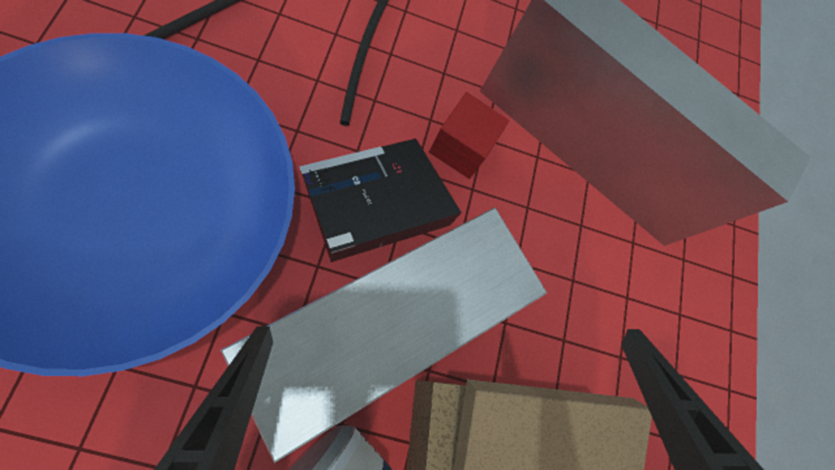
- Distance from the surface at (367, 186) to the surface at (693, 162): 193 mm
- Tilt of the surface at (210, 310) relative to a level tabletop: 50 degrees
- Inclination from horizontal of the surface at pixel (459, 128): 0 degrees
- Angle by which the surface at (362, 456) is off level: 64 degrees
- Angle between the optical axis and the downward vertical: 20 degrees
